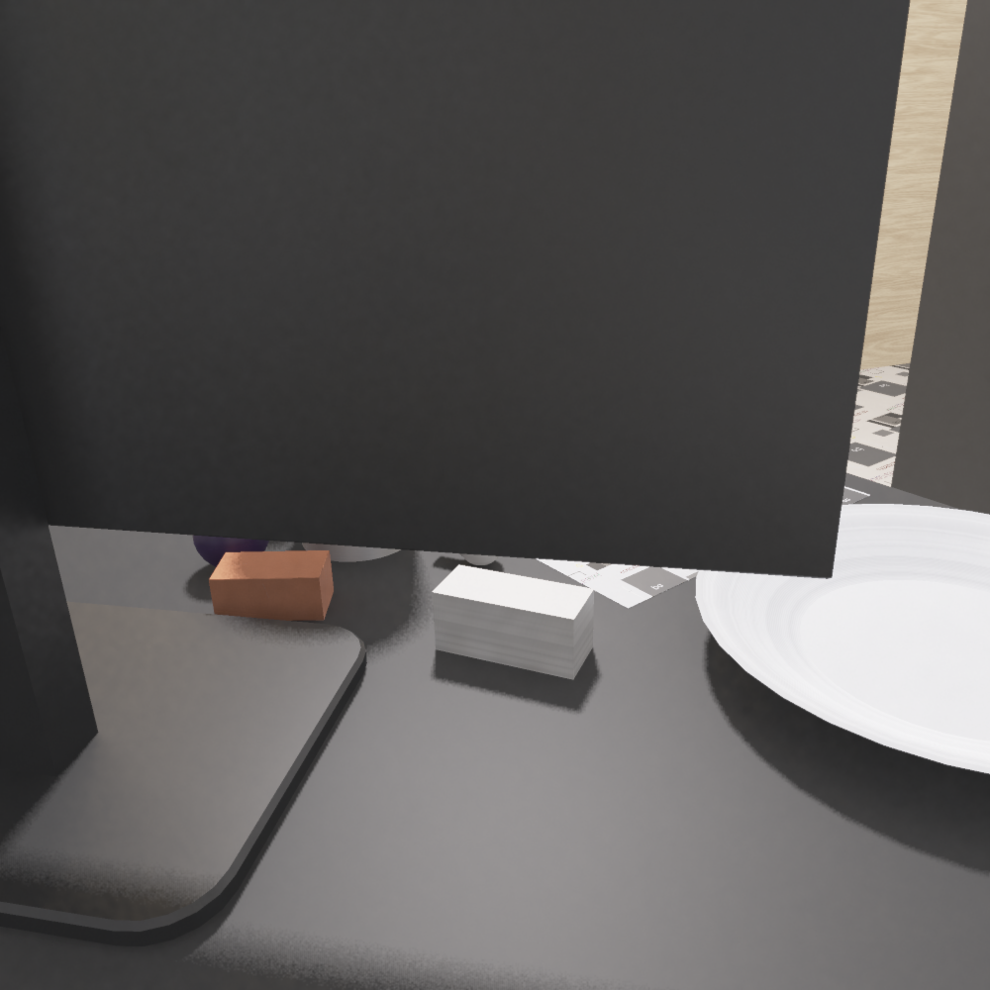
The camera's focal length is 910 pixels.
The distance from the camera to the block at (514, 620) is 385 mm.
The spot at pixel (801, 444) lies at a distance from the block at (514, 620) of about 170 mm.
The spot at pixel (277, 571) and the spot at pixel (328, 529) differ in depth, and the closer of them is the spot at pixel (328, 529).
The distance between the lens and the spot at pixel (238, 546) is 465 mm.
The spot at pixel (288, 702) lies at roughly 358 mm from the camera.
